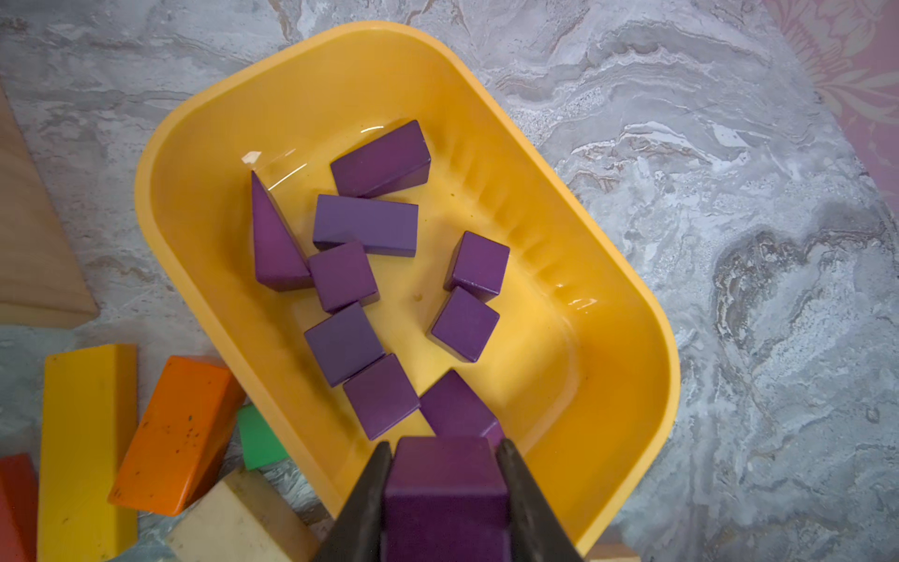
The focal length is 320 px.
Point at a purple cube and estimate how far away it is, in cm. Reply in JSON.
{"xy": [388, 166], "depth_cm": 19.7}
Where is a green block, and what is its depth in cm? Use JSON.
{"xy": [263, 449], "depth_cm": 15.8}
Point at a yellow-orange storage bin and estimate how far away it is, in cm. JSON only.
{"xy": [576, 373], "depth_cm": 20.2}
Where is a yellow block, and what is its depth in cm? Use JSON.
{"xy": [85, 529], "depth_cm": 14.0}
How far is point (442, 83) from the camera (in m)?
0.18
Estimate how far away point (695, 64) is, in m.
0.29
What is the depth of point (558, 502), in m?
0.15
